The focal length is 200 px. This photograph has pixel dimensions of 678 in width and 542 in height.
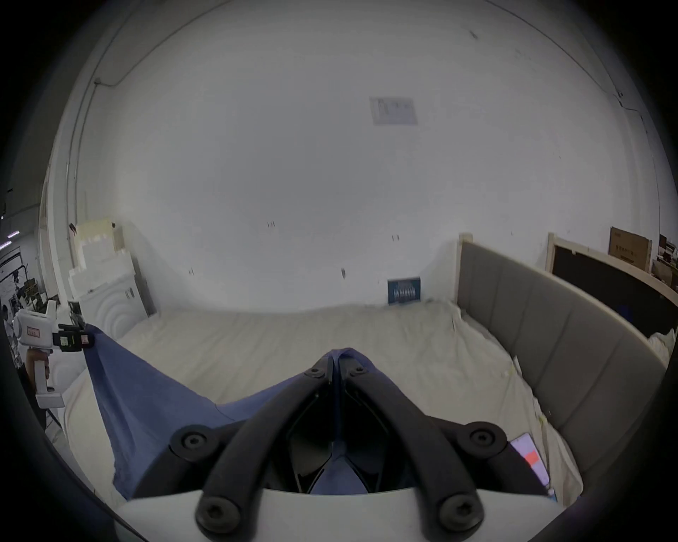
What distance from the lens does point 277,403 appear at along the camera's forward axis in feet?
0.20

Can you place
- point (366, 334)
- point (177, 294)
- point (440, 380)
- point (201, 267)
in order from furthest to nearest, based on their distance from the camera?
1. point (177, 294)
2. point (201, 267)
3. point (366, 334)
4. point (440, 380)

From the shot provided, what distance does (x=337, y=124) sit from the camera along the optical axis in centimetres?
78.4

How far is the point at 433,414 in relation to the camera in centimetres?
37.7

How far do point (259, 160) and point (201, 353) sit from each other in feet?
3.10

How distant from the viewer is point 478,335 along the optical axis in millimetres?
581

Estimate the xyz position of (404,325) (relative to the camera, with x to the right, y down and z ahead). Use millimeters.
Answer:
(266, 223, 779)

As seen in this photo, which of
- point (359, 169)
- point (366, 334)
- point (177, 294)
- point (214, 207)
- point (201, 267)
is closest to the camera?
point (366, 334)

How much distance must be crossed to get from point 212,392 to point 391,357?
60.8 cm

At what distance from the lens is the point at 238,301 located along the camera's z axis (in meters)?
1.09

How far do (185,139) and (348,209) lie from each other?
3.657 ft

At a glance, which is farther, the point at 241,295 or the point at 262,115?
the point at 241,295

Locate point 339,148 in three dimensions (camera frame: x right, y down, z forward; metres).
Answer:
(-0.001, -0.572, 0.824)

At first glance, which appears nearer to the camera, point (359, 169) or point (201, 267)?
point (359, 169)

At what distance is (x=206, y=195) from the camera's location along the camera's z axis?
3.017 feet

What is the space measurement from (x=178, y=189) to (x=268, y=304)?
36.63 inches

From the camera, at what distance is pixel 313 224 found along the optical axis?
3.095 feet

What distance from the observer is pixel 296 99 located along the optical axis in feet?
2.44

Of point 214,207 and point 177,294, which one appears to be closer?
point 214,207

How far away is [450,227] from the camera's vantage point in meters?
0.90

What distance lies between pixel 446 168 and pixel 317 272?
83.9 centimetres

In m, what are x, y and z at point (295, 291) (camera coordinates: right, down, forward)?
(-0.233, 0.107, 1.050)

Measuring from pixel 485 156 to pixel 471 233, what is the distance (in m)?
0.46
